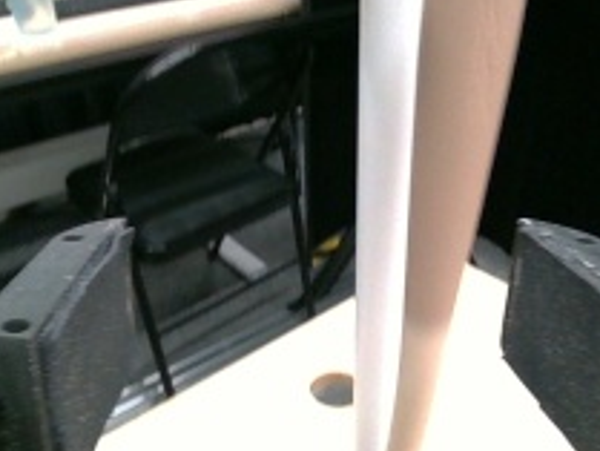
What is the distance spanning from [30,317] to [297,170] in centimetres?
133.7

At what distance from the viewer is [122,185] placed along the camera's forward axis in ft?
4.377

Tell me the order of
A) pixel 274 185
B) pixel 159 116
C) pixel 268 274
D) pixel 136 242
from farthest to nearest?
pixel 268 274, pixel 274 185, pixel 136 242, pixel 159 116

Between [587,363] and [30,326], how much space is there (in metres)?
0.074

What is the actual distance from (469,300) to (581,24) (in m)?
0.841

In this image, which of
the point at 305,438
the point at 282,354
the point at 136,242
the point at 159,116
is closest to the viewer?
the point at 305,438

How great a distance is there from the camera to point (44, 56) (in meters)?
1.091

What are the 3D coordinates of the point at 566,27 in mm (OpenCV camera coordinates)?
(533, -395, 1290)

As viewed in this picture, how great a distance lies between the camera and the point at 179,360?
4.936ft

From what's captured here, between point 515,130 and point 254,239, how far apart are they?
34.29 inches

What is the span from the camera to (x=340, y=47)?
1.434 meters

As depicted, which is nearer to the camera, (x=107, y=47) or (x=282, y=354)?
(x=282, y=354)

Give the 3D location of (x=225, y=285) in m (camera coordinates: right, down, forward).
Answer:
(-0.215, 0.174, 1.775)

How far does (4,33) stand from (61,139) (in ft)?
1.654

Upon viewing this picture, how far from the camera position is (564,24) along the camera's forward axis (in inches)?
50.86

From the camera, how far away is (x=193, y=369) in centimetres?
147.6

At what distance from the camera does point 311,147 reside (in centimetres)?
150.6

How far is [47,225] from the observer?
2.062 metres

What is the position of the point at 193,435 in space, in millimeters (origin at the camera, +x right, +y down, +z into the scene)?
(-90, 177, 514)

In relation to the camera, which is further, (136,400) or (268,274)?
(268,274)

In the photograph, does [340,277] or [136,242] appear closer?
[136,242]

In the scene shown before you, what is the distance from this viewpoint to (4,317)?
0.241 ft

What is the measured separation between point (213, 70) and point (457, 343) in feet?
2.303
